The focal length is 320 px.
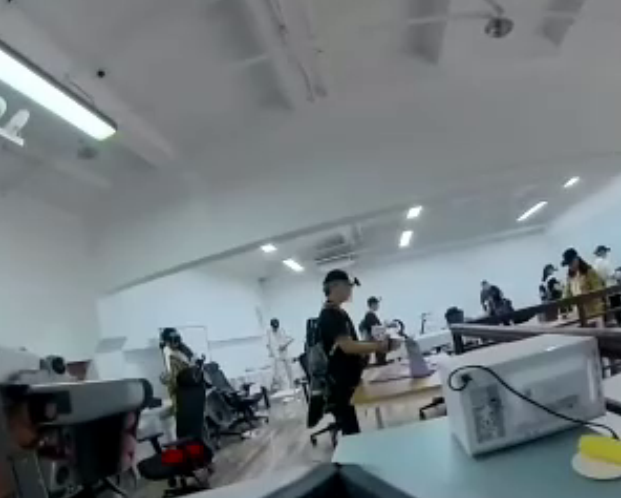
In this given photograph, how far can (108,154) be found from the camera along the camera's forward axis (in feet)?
9.752

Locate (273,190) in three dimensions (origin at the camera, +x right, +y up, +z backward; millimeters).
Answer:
(-336, 536, -2911)

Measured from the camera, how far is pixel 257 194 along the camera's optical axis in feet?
9.633

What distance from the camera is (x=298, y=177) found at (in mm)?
2891

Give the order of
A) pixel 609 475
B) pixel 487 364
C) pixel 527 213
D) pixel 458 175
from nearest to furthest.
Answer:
pixel 609 475 < pixel 487 364 < pixel 458 175 < pixel 527 213

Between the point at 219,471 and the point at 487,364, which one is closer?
the point at 487,364

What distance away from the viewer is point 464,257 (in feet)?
17.635

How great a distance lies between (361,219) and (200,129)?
6.095 ft

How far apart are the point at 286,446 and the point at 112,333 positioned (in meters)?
2.278

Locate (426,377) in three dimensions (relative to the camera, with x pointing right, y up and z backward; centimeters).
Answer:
(78.2, -85.6, -192.6)

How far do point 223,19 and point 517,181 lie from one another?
2.831 meters

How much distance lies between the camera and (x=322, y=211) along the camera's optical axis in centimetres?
277.4

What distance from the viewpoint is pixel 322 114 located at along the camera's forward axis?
300.2cm

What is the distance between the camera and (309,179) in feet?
9.403

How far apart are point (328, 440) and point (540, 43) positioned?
16.284ft

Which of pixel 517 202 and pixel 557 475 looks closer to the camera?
pixel 557 475

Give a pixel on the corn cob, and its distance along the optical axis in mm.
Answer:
[607, 448], 434 mm

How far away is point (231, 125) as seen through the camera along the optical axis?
3.183 meters
